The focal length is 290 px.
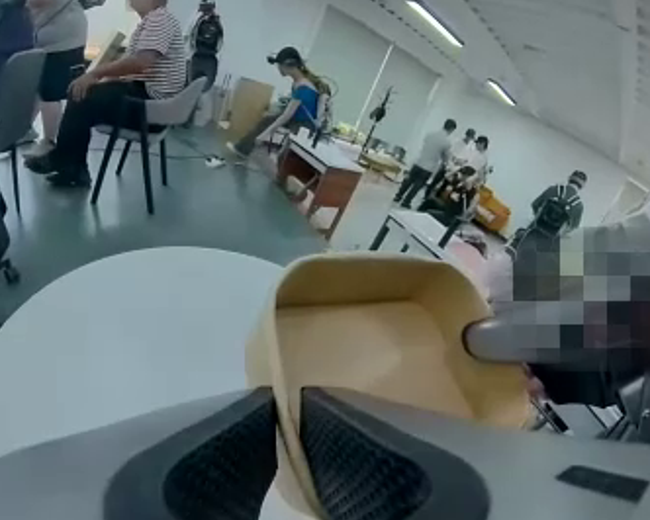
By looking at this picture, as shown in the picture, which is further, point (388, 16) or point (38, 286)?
point (388, 16)

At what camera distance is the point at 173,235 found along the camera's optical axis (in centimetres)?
148.0

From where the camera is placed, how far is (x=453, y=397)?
0.181 m

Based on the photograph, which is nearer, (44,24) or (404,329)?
(404,329)

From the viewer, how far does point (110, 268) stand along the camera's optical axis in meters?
0.316

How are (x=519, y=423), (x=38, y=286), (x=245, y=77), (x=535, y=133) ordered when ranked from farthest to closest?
(x=535, y=133) > (x=245, y=77) > (x=38, y=286) > (x=519, y=423)

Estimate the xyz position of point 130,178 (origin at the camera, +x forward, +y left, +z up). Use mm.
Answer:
(1709, 1319, 556)

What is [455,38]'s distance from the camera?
10.381 feet

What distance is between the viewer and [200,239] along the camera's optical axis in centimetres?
156.4

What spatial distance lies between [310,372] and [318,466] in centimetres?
5.8

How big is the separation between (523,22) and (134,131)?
3.916 meters

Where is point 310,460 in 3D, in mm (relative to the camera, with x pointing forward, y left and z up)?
(100, 4, -75)

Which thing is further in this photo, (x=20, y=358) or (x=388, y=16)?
(x=388, y=16)

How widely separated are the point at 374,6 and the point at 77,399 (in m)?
5.692

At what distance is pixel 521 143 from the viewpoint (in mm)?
4735

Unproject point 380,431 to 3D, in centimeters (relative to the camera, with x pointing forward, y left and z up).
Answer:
(7.6, -1.6, -4.7)

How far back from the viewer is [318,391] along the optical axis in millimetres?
103

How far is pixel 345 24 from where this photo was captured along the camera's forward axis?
3.905 meters

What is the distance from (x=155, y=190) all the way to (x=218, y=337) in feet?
5.983

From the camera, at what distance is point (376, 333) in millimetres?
184

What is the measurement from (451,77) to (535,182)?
2646 millimetres

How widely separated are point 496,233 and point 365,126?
3.225 m

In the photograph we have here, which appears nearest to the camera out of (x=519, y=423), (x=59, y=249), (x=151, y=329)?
(x=519, y=423)
